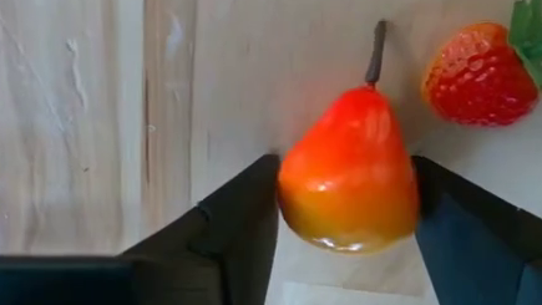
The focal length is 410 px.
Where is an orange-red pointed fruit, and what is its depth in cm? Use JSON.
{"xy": [348, 197], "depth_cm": 8.2}
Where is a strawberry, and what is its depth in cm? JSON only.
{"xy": [486, 80], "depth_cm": 8.0}
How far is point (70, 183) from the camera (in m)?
0.108
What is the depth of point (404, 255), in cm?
11.9
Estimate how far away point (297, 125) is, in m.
0.103
